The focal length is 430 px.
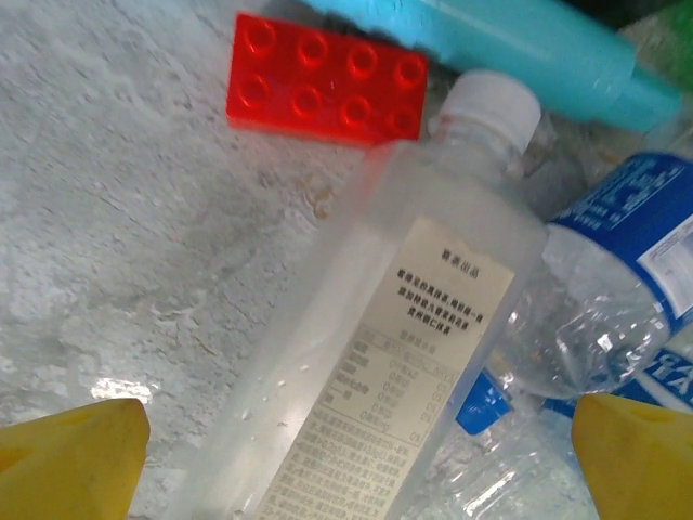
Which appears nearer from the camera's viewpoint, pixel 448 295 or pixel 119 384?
pixel 448 295

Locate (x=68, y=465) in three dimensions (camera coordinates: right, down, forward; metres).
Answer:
(-0.047, 0.034, 0.070)

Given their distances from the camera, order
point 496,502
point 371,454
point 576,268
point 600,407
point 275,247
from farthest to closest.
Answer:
point 496,502 > point 275,247 > point 576,268 > point 371,454 > point 600,407

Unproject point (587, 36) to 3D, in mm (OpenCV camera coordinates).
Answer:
(80, -76, 142)

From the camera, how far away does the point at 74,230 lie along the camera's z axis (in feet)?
0.455

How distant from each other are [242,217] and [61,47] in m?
0.076

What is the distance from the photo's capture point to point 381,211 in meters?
0.109

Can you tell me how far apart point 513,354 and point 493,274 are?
0.146ft

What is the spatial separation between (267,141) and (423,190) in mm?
68

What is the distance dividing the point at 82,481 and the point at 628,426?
0.317ft

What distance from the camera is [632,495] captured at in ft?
0.243

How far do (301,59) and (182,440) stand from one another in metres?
0.138

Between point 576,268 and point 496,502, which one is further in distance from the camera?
point 496,502

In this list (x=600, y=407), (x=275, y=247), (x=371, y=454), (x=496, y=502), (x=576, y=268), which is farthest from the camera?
(x=496, y=502)

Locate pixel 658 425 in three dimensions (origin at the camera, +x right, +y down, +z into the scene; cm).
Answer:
(5.3, 2.8, 7.3)

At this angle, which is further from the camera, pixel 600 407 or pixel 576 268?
pixel 576 268

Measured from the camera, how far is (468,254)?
0.110 m

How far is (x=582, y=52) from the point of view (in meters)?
0.143

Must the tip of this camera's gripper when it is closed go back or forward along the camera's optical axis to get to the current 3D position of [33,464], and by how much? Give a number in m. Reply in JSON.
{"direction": "back", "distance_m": 0.029}

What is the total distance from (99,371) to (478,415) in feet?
0.436

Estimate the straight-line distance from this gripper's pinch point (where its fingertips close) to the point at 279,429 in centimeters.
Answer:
2.5

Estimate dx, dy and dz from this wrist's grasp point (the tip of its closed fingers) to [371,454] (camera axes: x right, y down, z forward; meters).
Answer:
(0.004, 0.015, 0.016)

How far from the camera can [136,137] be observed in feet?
0.460

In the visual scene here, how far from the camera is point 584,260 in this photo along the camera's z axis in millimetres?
134

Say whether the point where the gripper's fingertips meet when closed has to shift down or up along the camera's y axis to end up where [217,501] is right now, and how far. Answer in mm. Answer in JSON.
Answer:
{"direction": "down", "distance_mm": 28}

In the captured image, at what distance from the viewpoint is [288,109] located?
13.1 centimetres

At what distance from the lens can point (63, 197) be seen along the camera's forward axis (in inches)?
5.40
